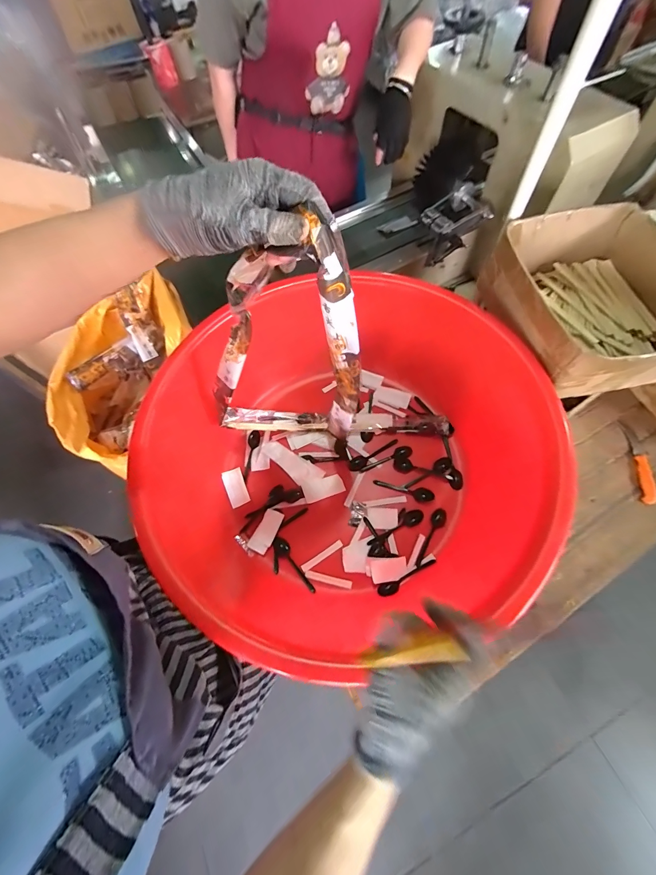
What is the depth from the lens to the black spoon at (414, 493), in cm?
69.5
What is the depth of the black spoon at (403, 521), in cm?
66.0
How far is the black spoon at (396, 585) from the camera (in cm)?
62.0
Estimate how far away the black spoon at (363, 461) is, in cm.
73.0
